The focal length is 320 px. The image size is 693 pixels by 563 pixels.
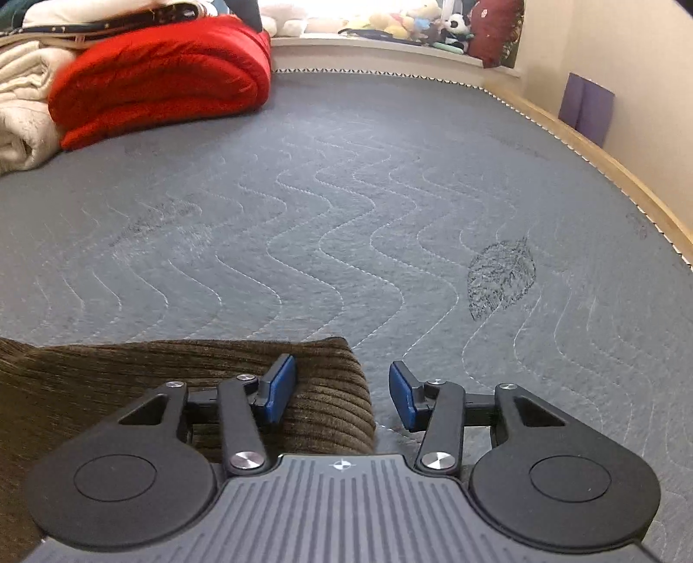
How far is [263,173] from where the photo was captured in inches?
15.09

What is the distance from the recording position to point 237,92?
0.58 metres

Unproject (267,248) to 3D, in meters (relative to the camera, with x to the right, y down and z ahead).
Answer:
(-0.065, -0.041, 0.275)

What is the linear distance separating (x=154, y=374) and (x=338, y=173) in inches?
13.16

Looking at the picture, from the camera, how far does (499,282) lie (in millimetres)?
264

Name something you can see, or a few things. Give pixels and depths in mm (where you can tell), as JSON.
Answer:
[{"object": "wall", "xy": [640, 56]}, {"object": "bright red folded quilt", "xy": [160, 78], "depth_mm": 496}, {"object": "mattress", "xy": [346, 208], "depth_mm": 327}, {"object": "cream blanket", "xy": [24, 113]}]

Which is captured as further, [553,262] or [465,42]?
[465,42]

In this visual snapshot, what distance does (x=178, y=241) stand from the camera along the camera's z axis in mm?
280

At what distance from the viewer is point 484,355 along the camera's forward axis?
211 millimetres

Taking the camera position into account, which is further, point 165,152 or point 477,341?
point 165,152

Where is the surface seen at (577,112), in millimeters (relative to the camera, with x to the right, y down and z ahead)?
(882, -685, 815)

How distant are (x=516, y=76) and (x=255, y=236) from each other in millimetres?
1492

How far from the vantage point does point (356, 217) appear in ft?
1.03

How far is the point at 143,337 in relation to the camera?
0.20 metres

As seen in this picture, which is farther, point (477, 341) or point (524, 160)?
point (524, 160)

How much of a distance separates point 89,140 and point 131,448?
0.88 metres

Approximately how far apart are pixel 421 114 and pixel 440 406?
2.392 feet

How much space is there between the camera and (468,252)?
0.29 meters
